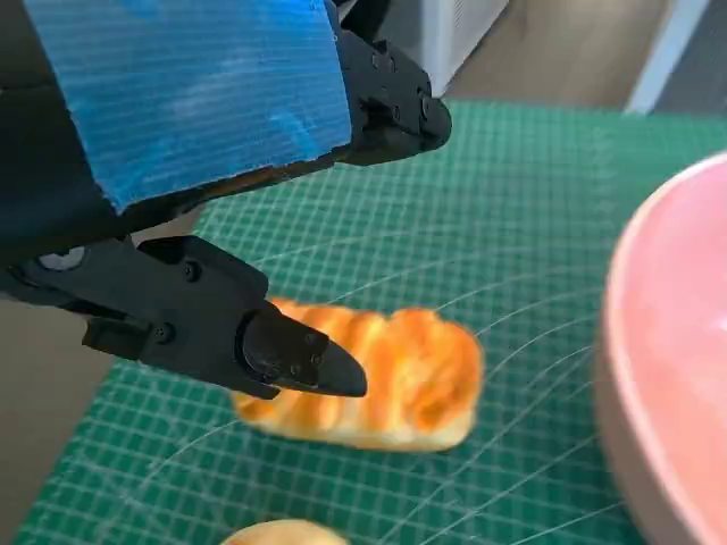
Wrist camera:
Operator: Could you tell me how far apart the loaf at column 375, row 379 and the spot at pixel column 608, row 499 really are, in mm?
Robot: 111
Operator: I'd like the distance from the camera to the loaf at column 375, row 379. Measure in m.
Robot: 0.18
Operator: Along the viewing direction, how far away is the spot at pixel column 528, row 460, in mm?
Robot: 198
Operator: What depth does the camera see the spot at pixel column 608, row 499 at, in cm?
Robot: 19
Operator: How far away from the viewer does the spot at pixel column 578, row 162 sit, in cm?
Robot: 30
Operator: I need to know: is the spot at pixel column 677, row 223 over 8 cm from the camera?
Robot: Yep
